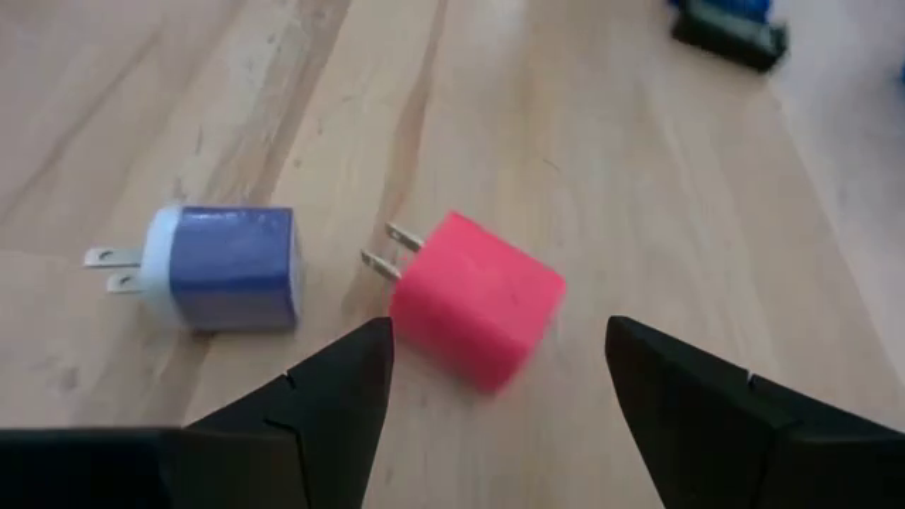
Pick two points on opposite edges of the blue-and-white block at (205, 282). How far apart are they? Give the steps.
Real span ≈ 3.3 cm
Edge pixels: (205, 207), (205, 330)
Apparent span = 330 - 207 = 123 px
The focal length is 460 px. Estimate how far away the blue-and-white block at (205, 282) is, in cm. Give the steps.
Distance = focal length * real span / apparent span = 460 * 3.3 / 123 = 12.3 cm
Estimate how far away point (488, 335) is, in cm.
11.7
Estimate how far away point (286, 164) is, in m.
0.173
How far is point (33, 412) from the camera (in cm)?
11.5
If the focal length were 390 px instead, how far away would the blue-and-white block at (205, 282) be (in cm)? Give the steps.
Distance = focal length * real span / apparent span = 390 * 3.3 / 123 = 10.5 cm
